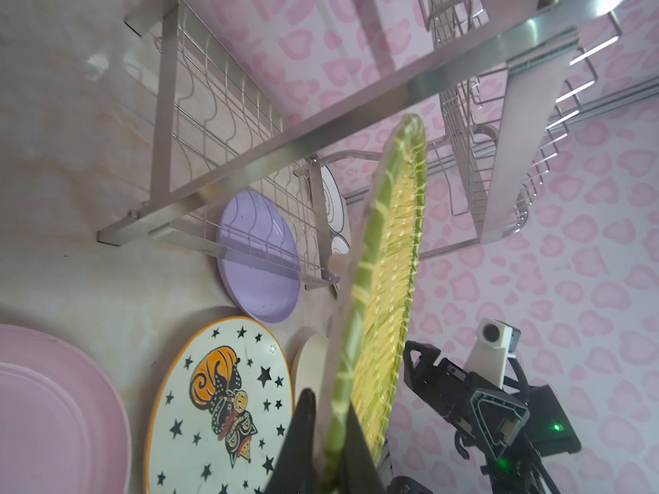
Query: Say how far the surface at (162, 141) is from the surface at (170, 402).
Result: 23.5 centimetres
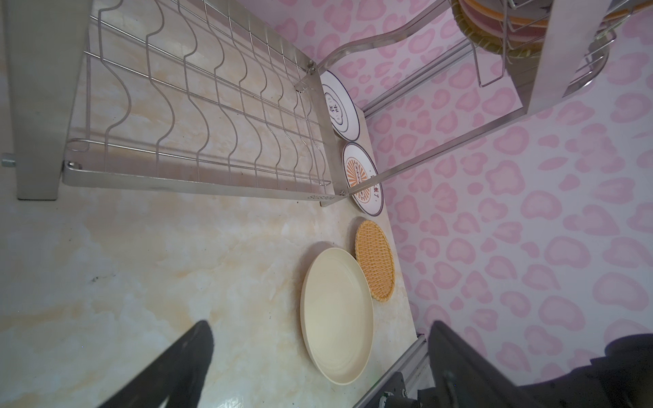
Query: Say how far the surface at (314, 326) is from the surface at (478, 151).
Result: 63.3 centimetres
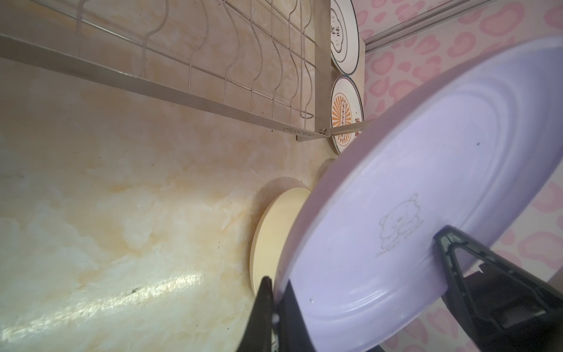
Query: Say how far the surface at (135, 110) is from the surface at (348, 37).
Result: 55.4 centimetres
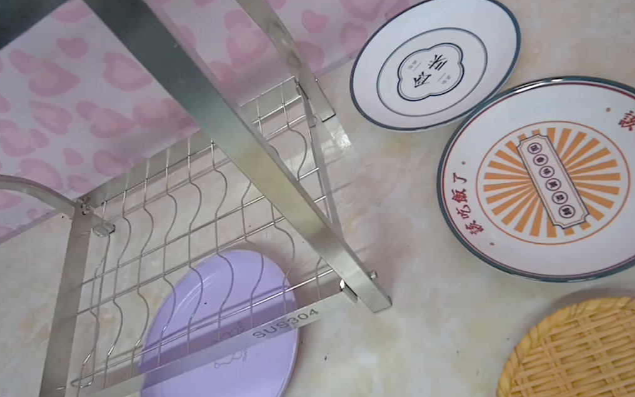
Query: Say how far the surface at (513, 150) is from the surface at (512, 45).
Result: 12.1 centimetres
